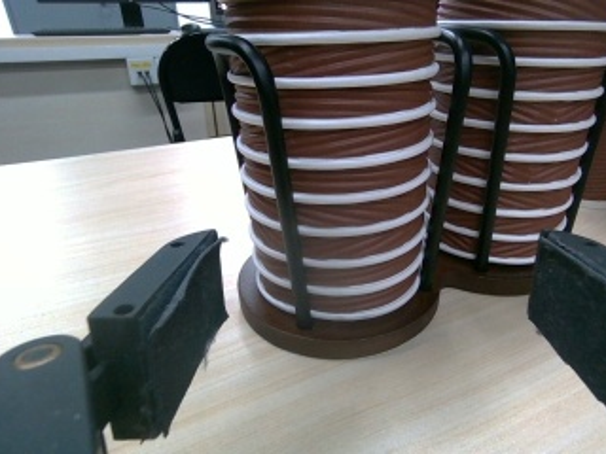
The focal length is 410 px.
Prompt: How far is the cup holder at 336,328 from me, looking through this camera? No need to be exact.
Response: 183 mm.

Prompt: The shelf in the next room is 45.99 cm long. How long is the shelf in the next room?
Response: 45.99 cm

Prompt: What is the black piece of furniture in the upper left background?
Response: It is a black chair.

Prompt: Is it the case that the surface at 273,203 lies farther from the camera than the surface at 161,137?
Response: Nope.

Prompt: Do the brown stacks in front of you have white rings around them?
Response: Yes, they do

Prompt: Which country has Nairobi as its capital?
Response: Kenya

Prompt: What's the z-distance of the surface at 430,65 from the camera? No need to be exact.
Response: 155 mm.

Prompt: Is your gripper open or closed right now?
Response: Open

